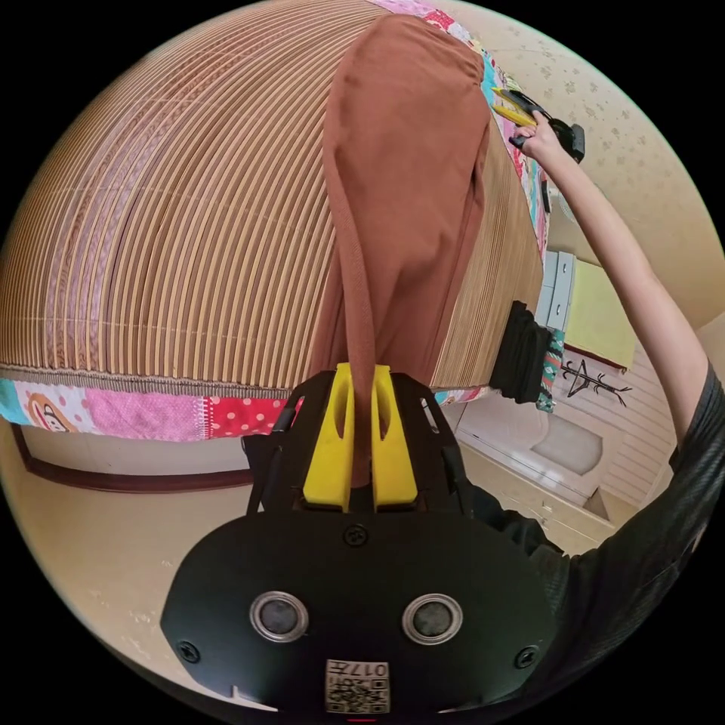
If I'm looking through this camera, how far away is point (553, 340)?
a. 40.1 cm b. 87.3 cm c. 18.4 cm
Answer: b. 87.3 cm
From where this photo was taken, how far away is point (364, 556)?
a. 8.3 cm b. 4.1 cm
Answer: b. 4.1 cm
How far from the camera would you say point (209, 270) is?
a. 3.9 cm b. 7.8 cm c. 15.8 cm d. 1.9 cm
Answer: c. 15.8 cm
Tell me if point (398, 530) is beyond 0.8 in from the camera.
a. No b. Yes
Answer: b. Yes
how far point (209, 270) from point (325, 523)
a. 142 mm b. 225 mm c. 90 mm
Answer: b. 225 mm
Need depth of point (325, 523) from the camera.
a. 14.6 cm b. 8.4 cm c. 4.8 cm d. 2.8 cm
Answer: c. 4.8 cm
